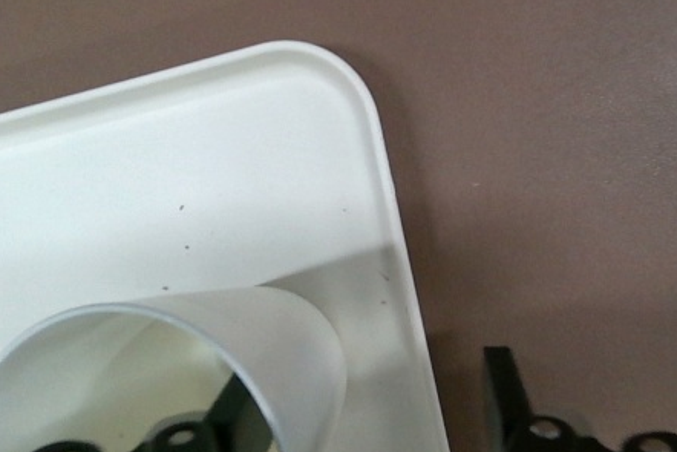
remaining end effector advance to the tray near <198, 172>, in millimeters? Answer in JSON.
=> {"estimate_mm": 52}
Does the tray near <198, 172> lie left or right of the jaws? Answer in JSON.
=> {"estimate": "left"}
